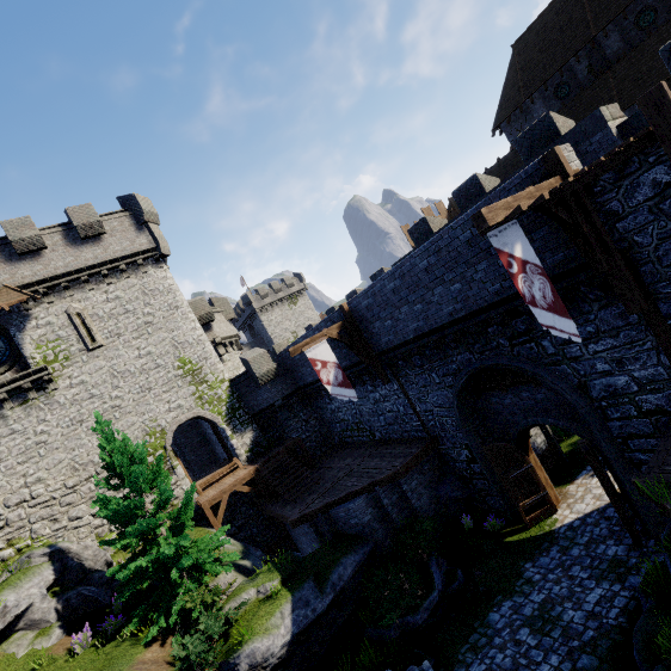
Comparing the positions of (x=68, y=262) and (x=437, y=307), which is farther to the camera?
(x=68, y=262)

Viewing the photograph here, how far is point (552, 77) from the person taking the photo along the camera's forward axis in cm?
3093

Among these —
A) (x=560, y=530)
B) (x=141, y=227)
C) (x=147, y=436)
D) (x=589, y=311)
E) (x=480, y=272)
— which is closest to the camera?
(x=589, y=311)

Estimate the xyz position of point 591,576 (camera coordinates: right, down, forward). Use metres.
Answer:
(7.47, 7.01, 10.78)

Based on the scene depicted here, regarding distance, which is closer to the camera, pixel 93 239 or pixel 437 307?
pixel 437 307

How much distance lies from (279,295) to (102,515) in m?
51.5

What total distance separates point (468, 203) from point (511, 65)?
2945 cm

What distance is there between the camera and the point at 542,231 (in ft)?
30.1

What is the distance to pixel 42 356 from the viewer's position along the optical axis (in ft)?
66.5

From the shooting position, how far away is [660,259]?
7.98 meters

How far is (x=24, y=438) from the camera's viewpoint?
62.4 ft

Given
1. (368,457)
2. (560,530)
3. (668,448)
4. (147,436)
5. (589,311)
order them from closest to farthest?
1. (668,448)
2. (589,311)
3. (560,530)
4. (368,457)
5. (147,436)

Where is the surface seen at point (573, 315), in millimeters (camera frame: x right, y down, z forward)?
(6185, -508, 9730)

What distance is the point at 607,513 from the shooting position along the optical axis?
500 inches

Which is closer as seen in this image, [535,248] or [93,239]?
[535,248]

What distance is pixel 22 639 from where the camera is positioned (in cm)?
1271

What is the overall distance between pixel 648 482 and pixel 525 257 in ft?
16.3

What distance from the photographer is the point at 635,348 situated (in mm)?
9056

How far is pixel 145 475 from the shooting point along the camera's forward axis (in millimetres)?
13715

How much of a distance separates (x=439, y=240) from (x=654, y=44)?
88.4ft

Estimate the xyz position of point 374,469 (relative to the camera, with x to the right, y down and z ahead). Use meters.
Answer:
(1.74, 5.93, 16.69)

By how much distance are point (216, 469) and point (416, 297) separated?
1719cm

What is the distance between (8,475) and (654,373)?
83.9 feet
